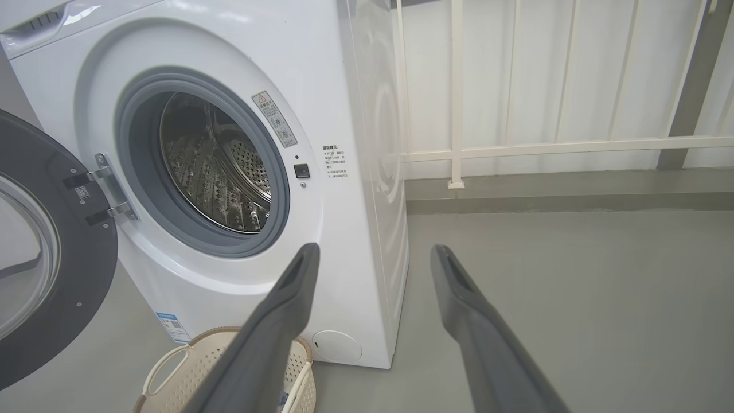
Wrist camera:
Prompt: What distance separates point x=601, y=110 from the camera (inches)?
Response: ~41.1 in

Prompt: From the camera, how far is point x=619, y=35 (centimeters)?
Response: ~92.3 cm

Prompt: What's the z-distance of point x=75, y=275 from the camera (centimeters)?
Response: ~49.0 cm

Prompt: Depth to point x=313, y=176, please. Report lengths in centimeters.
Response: ~43.3 cm

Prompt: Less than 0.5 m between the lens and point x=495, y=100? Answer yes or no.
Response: no

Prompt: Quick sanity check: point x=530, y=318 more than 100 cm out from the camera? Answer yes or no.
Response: no

